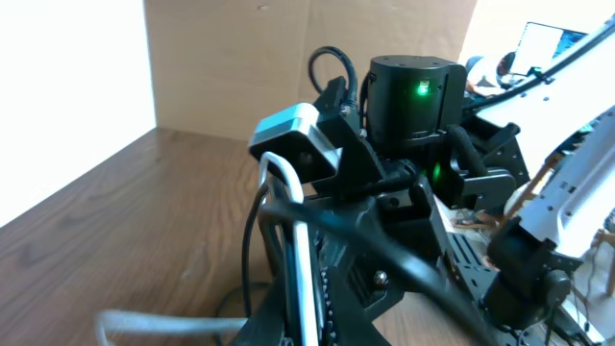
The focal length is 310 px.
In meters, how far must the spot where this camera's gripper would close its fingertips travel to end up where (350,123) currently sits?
0.098

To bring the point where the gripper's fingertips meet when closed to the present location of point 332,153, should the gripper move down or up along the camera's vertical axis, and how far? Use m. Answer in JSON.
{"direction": "up", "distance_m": 0.045}

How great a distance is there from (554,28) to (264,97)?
2.354m

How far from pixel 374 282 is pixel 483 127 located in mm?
190

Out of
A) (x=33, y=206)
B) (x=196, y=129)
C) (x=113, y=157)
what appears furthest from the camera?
(x=196, y=129)

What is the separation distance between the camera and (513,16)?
2481 mm

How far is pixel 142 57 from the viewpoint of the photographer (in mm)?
805

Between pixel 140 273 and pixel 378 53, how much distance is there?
71.7 centimetres

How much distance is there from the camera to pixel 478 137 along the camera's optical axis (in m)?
0.277

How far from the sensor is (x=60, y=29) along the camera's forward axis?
1.786 feet

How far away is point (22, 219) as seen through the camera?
509mm

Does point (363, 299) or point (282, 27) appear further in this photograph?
point (282, 27)

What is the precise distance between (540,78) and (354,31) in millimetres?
588

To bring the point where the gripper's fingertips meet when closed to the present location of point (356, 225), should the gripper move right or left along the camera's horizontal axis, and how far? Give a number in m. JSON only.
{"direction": "right", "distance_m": 0.026}

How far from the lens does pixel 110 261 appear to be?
45.8 cm

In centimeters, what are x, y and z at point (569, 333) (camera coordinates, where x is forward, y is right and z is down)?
(145.0, 121.6, 74.9)

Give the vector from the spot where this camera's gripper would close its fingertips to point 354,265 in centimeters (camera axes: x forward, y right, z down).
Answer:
(7.5, 2.5, 1.7)

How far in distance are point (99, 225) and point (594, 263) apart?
2.555 m

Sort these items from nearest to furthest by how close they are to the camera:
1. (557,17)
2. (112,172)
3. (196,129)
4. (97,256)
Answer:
(97,256) < (112,172) < (196,129) < (557,17)

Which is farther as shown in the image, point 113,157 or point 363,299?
point 113,157

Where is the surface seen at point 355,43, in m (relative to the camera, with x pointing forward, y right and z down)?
(0.799, 0.116, -0.332)

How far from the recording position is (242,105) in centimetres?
88.3

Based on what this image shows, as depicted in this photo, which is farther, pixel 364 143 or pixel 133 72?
pixel 133 72

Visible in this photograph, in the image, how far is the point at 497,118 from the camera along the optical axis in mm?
275

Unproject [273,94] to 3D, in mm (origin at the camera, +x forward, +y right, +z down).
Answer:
(865, -101, -217)

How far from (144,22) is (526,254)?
93.6 cm

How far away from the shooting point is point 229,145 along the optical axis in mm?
892
